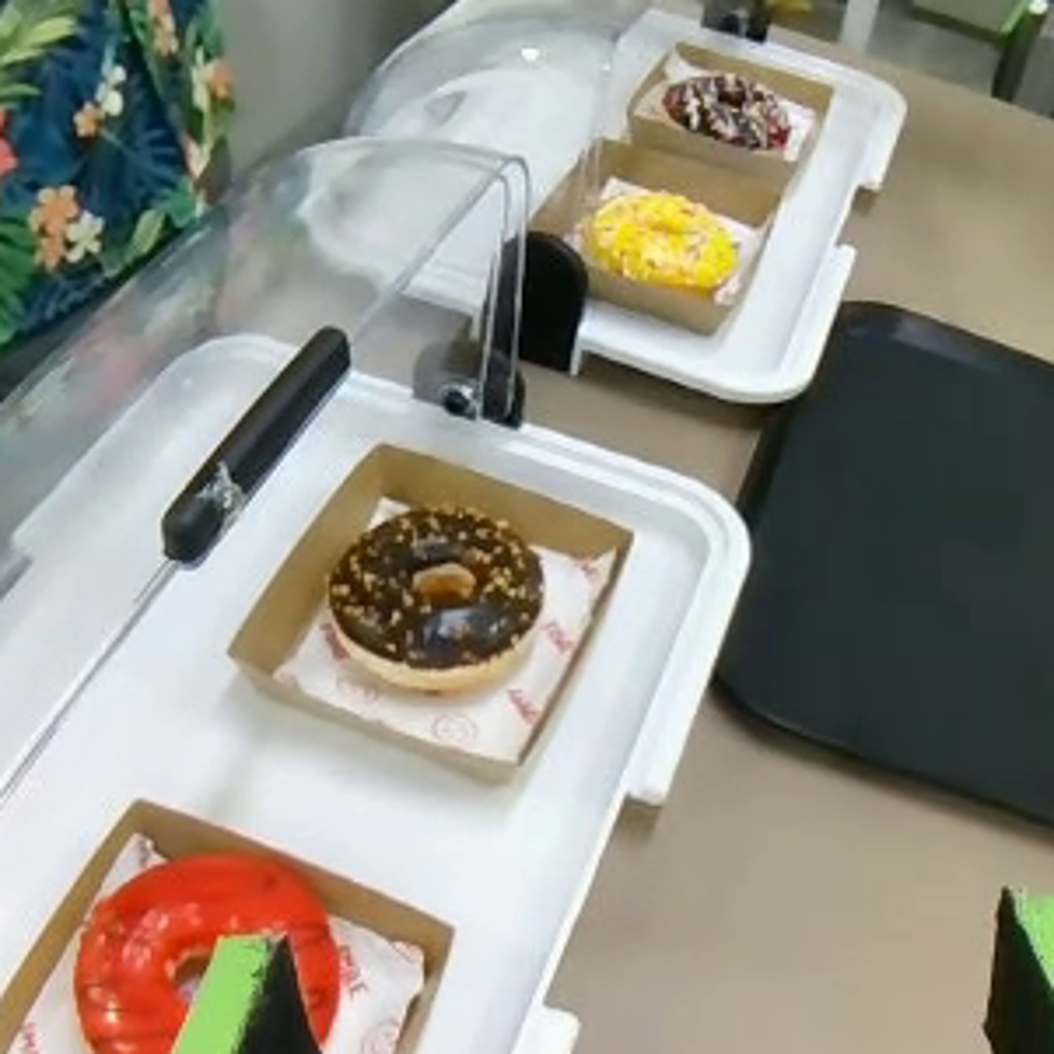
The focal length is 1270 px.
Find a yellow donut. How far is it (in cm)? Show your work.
Pixel: (660, 239)
Opposite edges: (586, 228), (738, 250)
Size in the image = √((738 - 586)² + (250 - 228)²) = 154 px
True size ≈ 9.2 cm
Depth = focal length · true size / size in the image = 1270 · 9.2 / 154 = 75.9 cm
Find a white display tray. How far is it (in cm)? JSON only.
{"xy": [761, 355], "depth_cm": 72.2}
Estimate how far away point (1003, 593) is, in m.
0.63
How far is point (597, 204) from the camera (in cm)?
79.9
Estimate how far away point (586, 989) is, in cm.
45.5
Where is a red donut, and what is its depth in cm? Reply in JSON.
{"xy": [152, 933], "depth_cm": 40.4}
